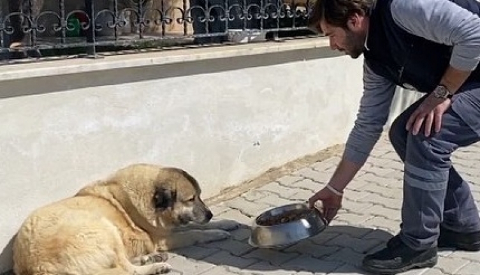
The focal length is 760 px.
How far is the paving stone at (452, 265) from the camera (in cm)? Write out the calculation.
Opposite edges: (437, 263), (473, 263)
True size ≈ 21.5 cm
Apparent size = 473 - 437 = 36 px
Distance from the camera = focal length · true size / apparent size = 760 · 21.5 / 36 = 453.9 cm
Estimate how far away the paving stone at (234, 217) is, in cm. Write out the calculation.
Opposite edges: (217, 214), (251, 225)
True size ≈ 25.8 cm
Apparent size = √((251 - 217)² + (225 - 214)²) = 36 px
Distance from the camera = focal length · true size / apparent size = 760 · 25.8 / 36 = 544.7 cm
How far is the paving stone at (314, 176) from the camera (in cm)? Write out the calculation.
Opposite edges: (299, 171), (330, 177)
True size ≈ 26.9 cm
Apparent size = √((330 - 299)² + (177 - 171)²) = 32 px
Distance from the camera = focal length · true size / apparent size = 760 · 26.9 / 32 = 638.9 cm
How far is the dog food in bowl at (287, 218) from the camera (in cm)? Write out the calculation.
Opposite edges: (257, 224), (311, 210)
True size ≈ 34.3 cm
Apparent size = √((311 - 257)² + (224 - 210)²) = 56 px
Distance from the camera = focal length · true size / apparent size = 760 · 34.3 / 56 = 465.5 cm
